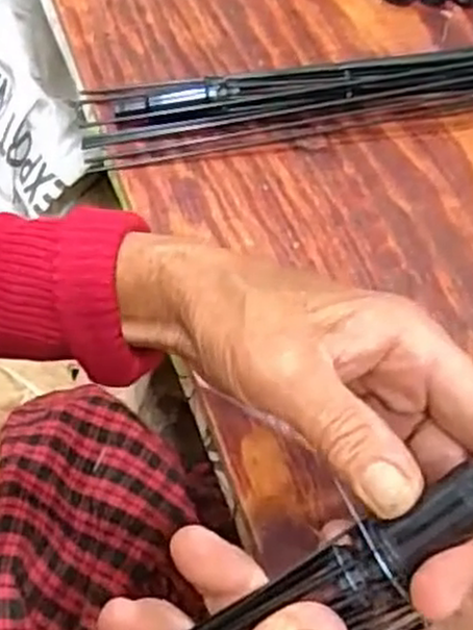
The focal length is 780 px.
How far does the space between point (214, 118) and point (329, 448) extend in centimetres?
26.5

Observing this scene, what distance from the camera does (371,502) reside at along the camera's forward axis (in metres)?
0.26

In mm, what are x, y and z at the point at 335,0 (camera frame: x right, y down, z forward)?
(71, -224, 547)

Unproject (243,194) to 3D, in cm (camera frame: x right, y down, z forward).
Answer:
(0.4, -7.1, 45.8)

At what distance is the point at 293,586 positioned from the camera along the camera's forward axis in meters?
0.26

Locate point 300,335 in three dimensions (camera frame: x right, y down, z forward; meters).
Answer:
(0.021, 0.006, 0.272)

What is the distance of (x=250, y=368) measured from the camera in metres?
0.27

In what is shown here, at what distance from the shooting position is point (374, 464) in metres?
0.27

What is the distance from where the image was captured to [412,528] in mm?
259

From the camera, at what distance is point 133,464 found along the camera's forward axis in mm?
526

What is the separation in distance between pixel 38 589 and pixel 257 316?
0.30 m

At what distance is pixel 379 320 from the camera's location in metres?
0.28

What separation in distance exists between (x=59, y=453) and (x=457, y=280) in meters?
0.28

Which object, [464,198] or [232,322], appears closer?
[232,322]

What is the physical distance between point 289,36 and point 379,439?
344 mm

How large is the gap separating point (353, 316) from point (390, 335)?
0.044 ft

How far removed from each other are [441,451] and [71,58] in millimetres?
375

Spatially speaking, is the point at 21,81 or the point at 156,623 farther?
the point at 21,81

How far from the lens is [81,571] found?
50.9cm

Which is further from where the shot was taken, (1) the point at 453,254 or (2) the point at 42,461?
(2) the point at 42,461

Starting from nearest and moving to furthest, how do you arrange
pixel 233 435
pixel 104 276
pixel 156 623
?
pixel 156 623 < pixel 104 276 < pixel 233 435

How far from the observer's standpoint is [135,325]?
32.1 centimetres

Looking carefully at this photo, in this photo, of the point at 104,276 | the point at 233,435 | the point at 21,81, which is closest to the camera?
the point at 104,276
